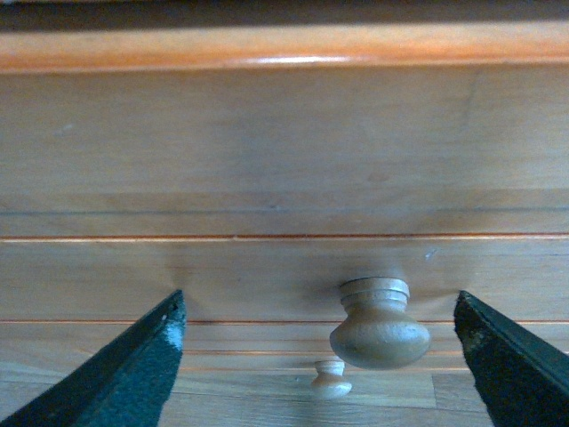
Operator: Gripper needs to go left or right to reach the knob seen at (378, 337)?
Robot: right
